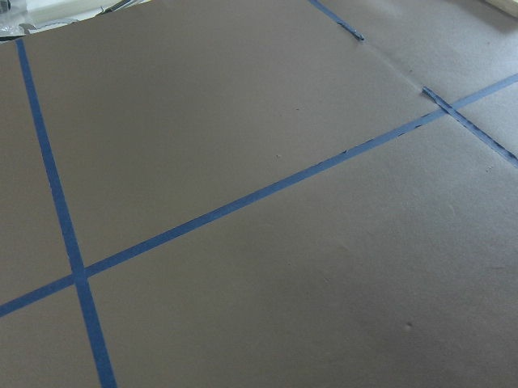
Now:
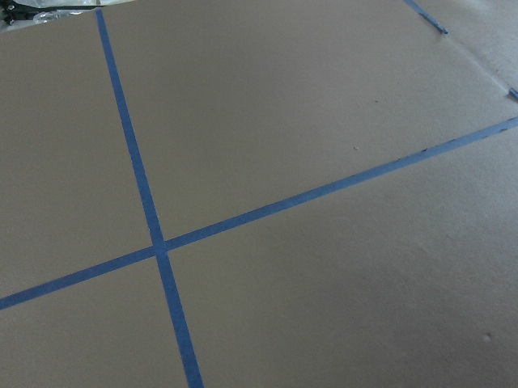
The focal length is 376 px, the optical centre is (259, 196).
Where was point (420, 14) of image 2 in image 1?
[338, 23]
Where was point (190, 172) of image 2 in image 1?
[112, 194]
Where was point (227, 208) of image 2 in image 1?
[150, 227]
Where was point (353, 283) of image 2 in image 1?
[277, 289]
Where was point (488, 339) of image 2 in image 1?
[410, 330]
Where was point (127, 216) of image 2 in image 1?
[46, 245]
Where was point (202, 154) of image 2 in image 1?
[125, 175]
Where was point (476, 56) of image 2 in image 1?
[390, 59]
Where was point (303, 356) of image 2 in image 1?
[227, 369]
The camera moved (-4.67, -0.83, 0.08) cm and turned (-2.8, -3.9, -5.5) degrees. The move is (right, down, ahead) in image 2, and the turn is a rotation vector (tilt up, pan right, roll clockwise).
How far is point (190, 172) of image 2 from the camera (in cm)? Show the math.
Match in image 1: (112, 194)
Lens distortion: small
Corrected for the turn = (112, 194) rotated by (2.8, 3.9, 5.5) degrees = (142, 163)
Parallax in x = 142 - 190 = -48 px
Pixels from centre = 142 - 259 = -117 px
Depth = (focal length * move right - pixels from centre * move ahead) / parallax = (376 * (-4.67) - (-117) * 0.08) / (-48) = (-1755.92 - (-9.36)) / (-48) = -1746.56 / (-48) = 36.4 cm
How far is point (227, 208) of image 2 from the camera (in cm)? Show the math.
Match in image 1: (150, 227)
Lens distortion: small
Corrected for the turn = (150, 227) rotated by (2.8, 3.9, 5.5) degrees = (176, 199)
Parallax in x = 176 - 227 = -51 px
Pixels from centre = 176 - 259 = -83 px
Depth = (focal length * move right - pixels from centre * move ahead) / parallax = (376 * (-4.67) - (-83) * 0.08) / (-51) = (-1755.92 - (-6.64)) / (-51) = -1749.28 / (-51) = 34.3 cm
